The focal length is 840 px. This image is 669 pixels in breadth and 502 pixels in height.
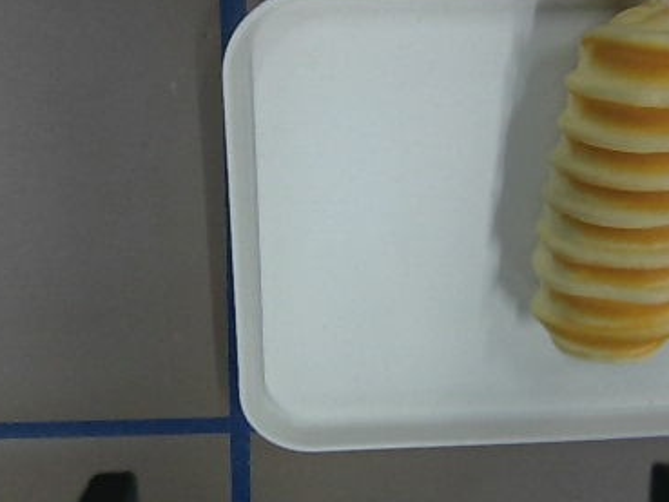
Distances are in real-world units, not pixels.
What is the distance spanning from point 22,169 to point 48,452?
152 millimetres

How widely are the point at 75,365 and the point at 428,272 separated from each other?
168 millimetres

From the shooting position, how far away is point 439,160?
35.2 cm

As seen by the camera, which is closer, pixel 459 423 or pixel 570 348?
pixel 570 348

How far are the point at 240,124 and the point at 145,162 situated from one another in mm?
45

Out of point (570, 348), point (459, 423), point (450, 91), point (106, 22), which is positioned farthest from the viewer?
point (459, 423)

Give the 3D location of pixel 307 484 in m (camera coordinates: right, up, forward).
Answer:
(-0.014, -0.119, 0.441)

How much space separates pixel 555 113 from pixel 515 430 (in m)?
0.166

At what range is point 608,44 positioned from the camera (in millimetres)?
301

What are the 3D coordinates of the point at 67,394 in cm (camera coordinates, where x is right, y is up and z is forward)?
(-12.5, -6.7, 40.2)

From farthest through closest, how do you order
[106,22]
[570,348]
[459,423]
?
[459,423] → [570,348] → [106,22]

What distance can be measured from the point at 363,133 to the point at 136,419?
18.2 centimetres

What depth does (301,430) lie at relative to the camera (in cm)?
41.7

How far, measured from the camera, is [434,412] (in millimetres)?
423

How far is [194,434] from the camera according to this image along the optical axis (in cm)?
42.0

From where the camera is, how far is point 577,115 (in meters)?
0.318

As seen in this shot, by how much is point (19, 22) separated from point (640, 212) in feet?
0.811

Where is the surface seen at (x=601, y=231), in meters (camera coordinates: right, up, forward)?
(0.105, 0.008, 0.332)

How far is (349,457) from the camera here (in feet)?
1.422

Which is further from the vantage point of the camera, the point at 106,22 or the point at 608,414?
the point at 608,414

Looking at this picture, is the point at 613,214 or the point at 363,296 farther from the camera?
the point at 363,296

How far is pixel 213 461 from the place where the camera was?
0.429 metres

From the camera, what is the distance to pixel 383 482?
0.444 metres
